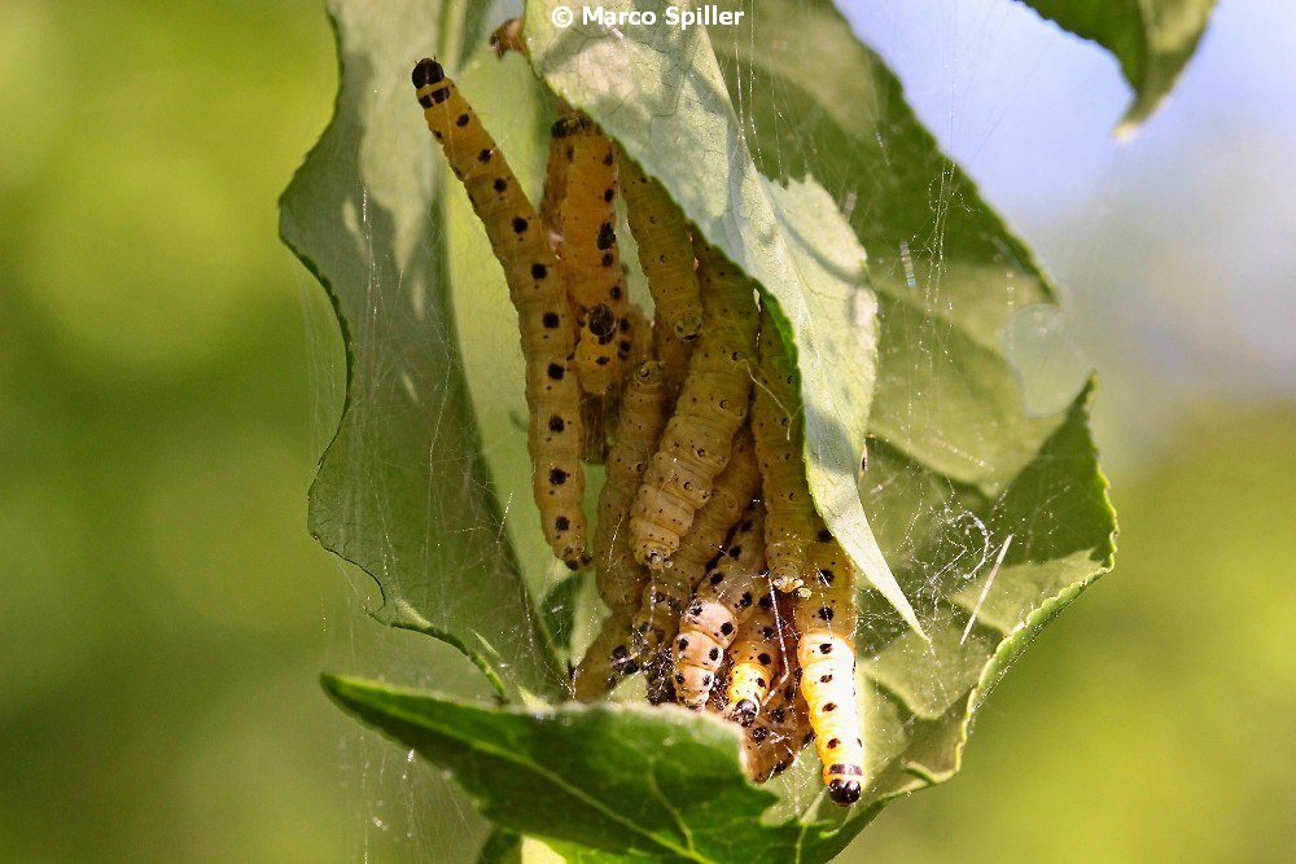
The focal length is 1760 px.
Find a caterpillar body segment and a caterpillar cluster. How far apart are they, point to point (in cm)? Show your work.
Caterpillar body segment: at (529, 305), depth: about 6.7 cm
Caterpillar cluster: at (665, 446), depth: about 6.2 cm
Difference across the image: about 0.7 cm
Depth difference = 6.7 - 6.2 = 0.5 cm
Total distance = sqrt(difference across the image^2 + depth difference^2) = sqrt(0.7^2 + 0.5^2) = 0.9 cm
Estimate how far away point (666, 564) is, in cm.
6.3
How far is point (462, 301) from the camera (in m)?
0.072
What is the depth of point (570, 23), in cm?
5.7
